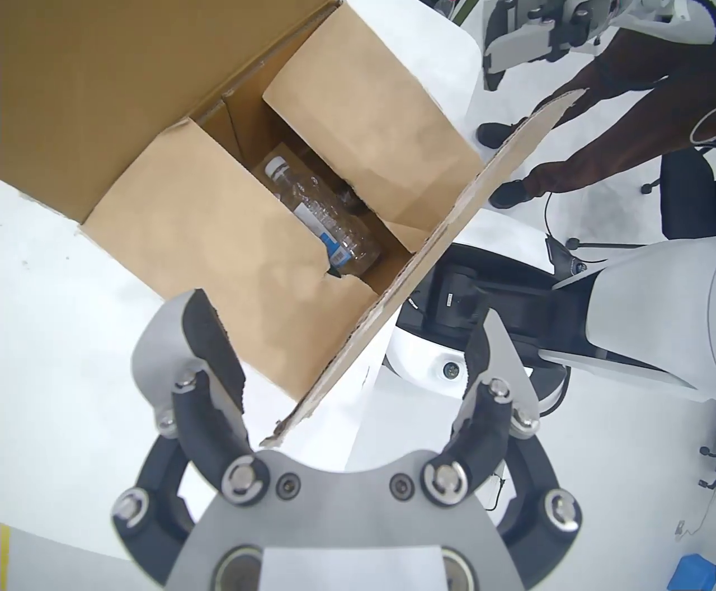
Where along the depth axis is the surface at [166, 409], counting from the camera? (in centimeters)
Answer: ~7.5 centimeters
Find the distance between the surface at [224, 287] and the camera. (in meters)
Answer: ~0.215 meters
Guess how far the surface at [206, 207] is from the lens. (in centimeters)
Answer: ~21.0 centimeters
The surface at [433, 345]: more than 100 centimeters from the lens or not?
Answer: No
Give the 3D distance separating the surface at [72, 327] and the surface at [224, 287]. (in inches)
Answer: ~11.1 inches
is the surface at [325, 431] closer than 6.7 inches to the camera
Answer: No
